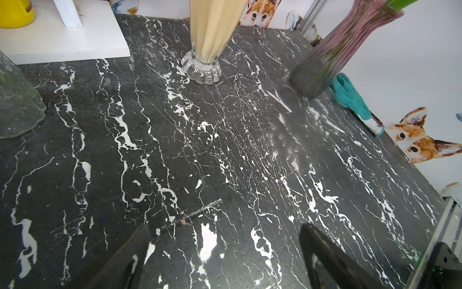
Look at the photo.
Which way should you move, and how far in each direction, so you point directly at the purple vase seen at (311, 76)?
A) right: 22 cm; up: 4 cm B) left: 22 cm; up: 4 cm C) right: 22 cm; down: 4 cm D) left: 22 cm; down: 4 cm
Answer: A) right: 22 cm; up: 4 cm
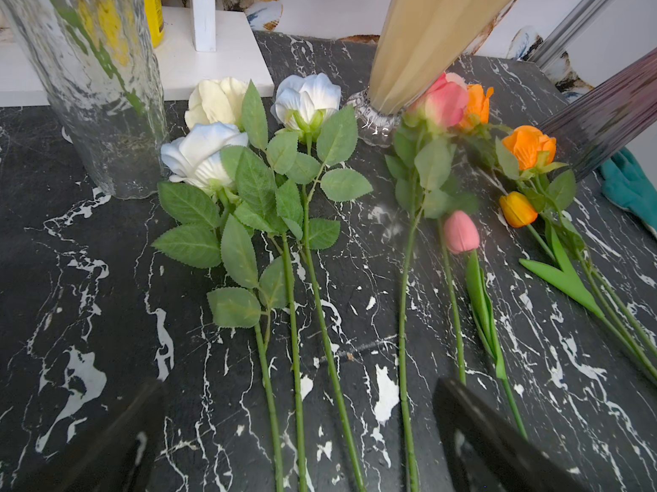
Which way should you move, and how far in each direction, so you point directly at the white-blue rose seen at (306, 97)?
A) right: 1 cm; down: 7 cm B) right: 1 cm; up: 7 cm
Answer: B) right: 1 cm; up: 7 cm
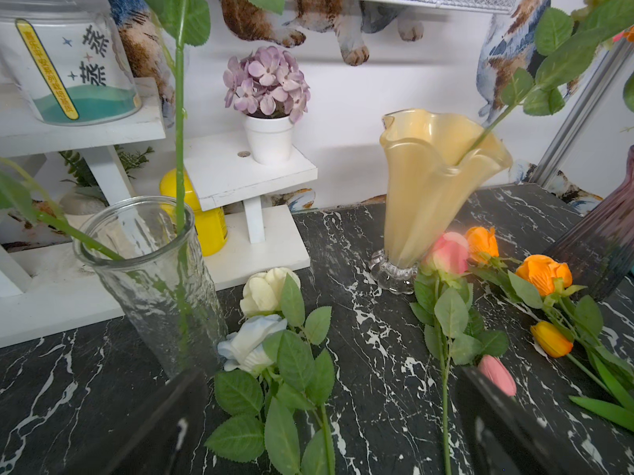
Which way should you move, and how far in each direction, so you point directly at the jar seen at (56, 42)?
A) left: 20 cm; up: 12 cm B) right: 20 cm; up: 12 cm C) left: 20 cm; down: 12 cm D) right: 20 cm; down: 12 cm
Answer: A) left: 20 cm; up: 12 cm
